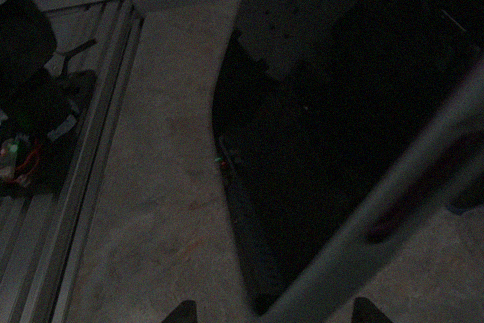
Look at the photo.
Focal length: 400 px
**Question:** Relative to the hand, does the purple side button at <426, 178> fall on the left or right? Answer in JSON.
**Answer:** {"answer": "right"}

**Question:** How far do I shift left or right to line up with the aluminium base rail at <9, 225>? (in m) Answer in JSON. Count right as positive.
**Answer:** {"right_m": -0.250}

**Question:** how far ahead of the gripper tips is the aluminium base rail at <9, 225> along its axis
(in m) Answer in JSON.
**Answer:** {"answer_m": 0.244}

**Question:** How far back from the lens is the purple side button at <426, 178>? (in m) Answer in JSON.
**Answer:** {"answer_m": 0.045}

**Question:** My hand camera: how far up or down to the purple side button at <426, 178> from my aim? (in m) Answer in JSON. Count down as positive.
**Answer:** {"down_m": -0.053}

